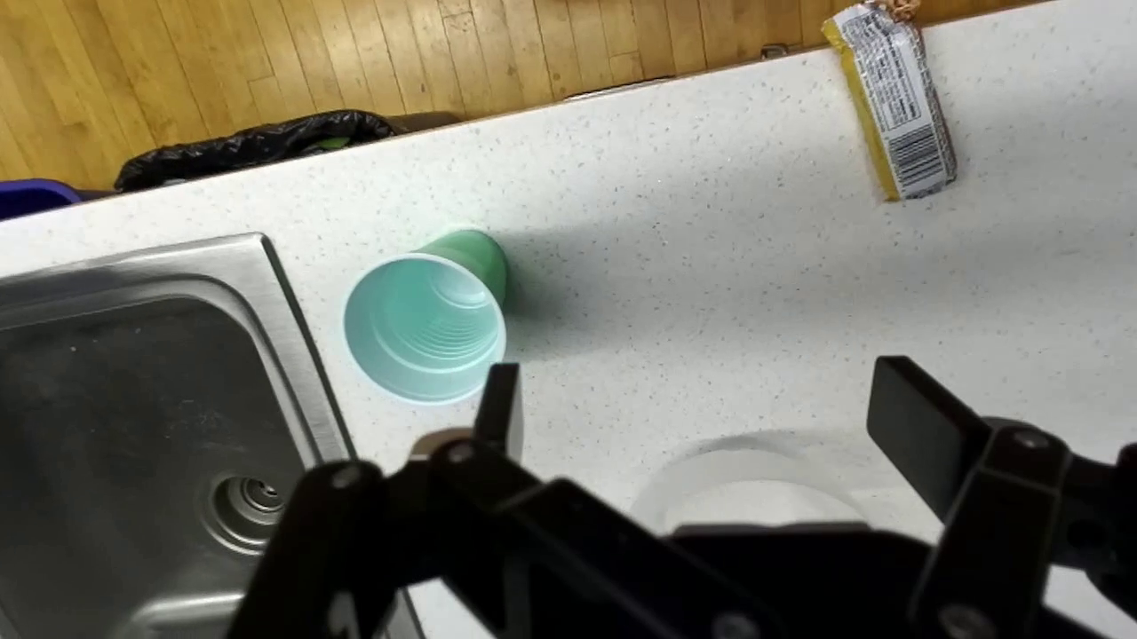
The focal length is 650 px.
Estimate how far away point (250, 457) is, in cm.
64.8
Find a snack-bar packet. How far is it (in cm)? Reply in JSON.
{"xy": [878, 43], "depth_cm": 37.5}
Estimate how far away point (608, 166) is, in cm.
43.4
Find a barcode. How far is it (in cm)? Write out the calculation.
Location: (913, 147)
Edges: (908, 133), (924, 179)
Apparent size = √((924 − 908)² + (179 − 133)²) = 49 px
Real size ≈ 3.1 cm
Distance from the camera = focal length × real size / apparent size = 650 × 3.1 / 49 = 41.1 cm
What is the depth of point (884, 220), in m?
0.436
